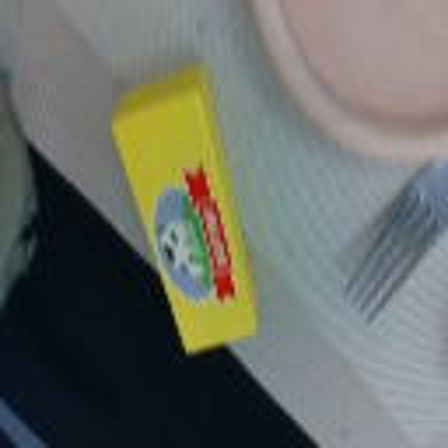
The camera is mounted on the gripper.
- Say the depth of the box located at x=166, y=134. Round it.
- Somewhere near 16 centimeters.
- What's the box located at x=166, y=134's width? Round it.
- My estimate is 4 centimeters.
